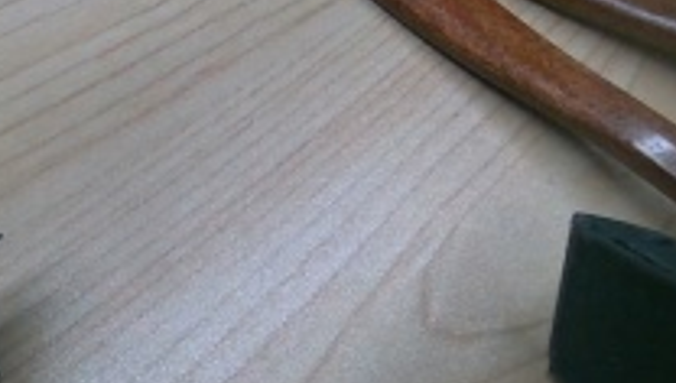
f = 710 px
what is distance of point column 625, row 56 to the camera
Answer in a sentence.
Point column 625, row 56 sits about 5.5 inches away.
I want to know how far point column 635, row 11 is from the camera. Answer in a sentence.
The camera is 5.4 inches from point column 635, row 11.
How far back from the lens is point column 511, row 238? Tell me briefly.
Around 4.7 inches.
Tell me the distance from the camera to point column 27, row 11. Tell me briefly.
About 4.9 inches.
Is point column 664, row 225 nearer than 3 inches to the camera or not?
no
How far away from the viewer does point column 544, row 300 sit? Answer in a sentence.
The camera is 4.5 inches from point column 544, row 300.
What distance is point column 297, row 183 from the camera at? Tell me briefly.
About 4.6 inches from the camera.
